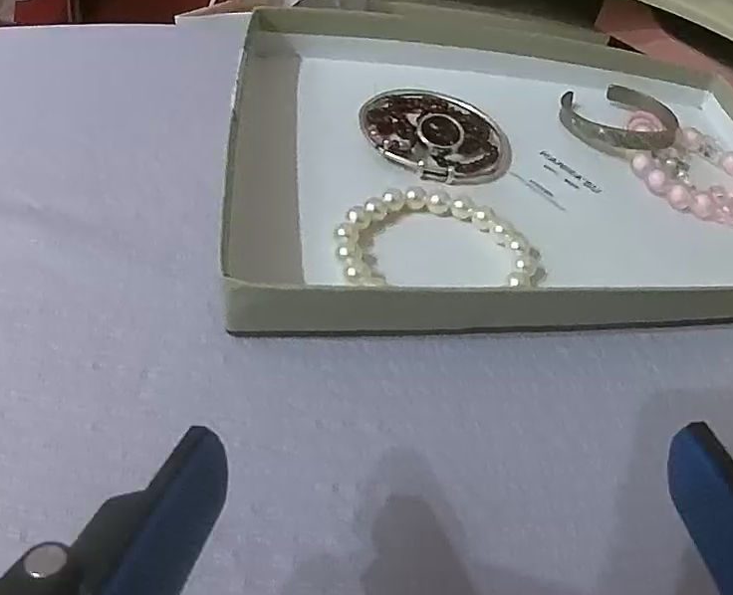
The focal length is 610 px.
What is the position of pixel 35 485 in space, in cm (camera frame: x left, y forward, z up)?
(9.7, 15.2, -5.4)

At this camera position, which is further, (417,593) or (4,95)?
(4,95)

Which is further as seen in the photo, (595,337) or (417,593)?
(595,337)

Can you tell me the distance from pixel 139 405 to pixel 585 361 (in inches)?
5.87

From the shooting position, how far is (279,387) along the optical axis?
18.5 cm

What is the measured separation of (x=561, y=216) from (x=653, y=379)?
3.35 inches

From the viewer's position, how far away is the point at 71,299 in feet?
0.637

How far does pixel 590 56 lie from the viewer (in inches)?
12.88

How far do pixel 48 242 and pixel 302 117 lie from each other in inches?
5.07

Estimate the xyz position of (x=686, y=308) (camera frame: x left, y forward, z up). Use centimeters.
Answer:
(-12.1, 21.0, -0.5)

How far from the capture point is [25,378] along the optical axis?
0.172m

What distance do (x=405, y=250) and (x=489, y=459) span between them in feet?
0.284

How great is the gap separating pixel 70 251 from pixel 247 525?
0.395ft

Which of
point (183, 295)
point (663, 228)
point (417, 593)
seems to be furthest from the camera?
point (663, 228)

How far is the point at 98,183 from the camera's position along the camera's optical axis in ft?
0.757

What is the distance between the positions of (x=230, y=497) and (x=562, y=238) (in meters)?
0.167

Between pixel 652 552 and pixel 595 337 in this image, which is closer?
pixel 652 552

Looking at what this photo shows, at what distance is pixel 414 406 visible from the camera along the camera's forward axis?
187 mm

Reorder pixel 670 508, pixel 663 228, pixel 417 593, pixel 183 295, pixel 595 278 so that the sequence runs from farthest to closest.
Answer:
pixel 663 228
pixel 595 278
pixel 183 295
pixel 670 508
pixel 417 593

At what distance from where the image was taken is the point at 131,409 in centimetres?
17.3

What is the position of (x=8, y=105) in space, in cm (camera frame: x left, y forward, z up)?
(18.2, 25.7, 9.1)

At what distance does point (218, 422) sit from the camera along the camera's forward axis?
0.175 m

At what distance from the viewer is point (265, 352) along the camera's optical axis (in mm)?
192
